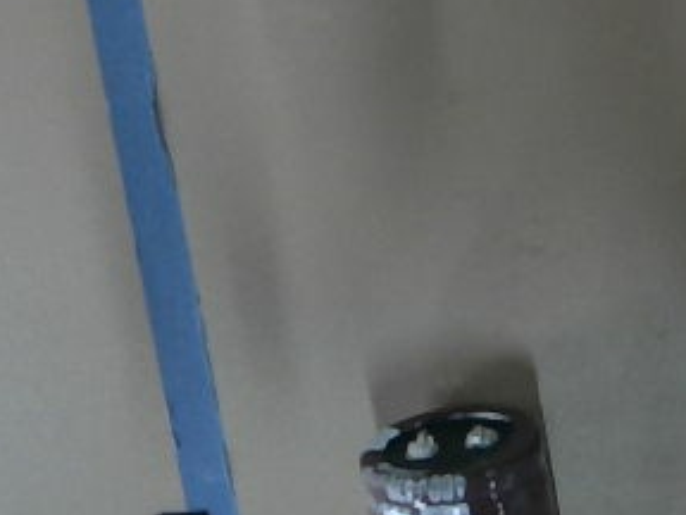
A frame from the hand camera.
Taking depth into account, what's the distance between point (672,149) and point (587,435)?
Answer: 5.3 centimetres
Need the farther of point (672,149) and point (139,475) from the camera.
Answer: Point (139,475)
Point (556,213) is how far from point (387,315)?
Answer: 3.5 centimetres
